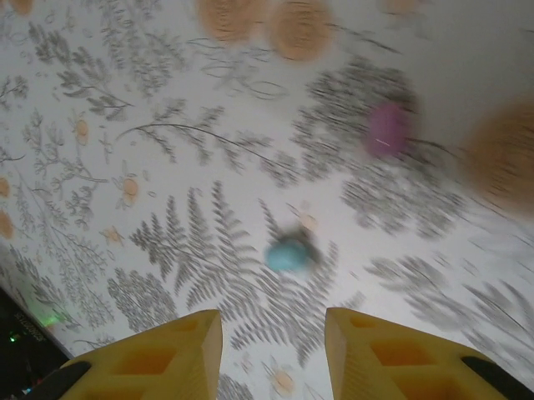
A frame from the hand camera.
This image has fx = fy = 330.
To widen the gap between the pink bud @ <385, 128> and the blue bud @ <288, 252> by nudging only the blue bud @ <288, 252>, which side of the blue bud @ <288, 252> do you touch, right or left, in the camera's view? right
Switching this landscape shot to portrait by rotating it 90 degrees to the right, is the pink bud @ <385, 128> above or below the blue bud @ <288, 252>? below
